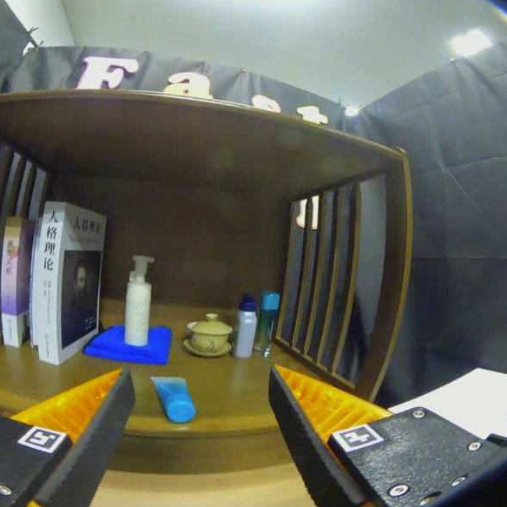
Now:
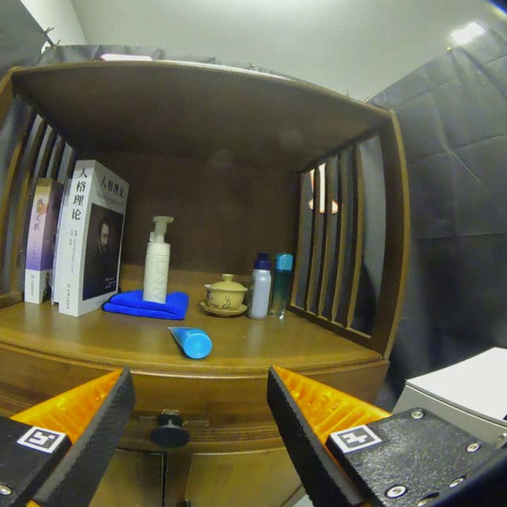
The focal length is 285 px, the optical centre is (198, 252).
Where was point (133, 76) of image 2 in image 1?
[106, 108]
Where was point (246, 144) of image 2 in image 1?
[234, 175]
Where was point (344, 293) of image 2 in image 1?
[332, 333]
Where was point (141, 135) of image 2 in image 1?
[120, 163]
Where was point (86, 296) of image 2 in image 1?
[65, 344]
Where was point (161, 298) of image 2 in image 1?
[142, 339]
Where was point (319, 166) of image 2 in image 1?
[312, 197]
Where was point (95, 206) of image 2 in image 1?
[68, 252]
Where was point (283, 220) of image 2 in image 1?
[271, 252]
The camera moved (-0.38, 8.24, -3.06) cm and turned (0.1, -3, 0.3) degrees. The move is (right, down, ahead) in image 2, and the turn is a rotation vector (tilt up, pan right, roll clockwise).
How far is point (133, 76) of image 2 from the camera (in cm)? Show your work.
Same point in image 1: (106, 108)
Lens distortion: too large to triangulate
Depth ≈ 29.0 cm
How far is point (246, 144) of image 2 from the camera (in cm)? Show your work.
Same point in image 1: (234, 175)
Lens distortion: too large to triangulate
Depth ≈ 50.0 cm
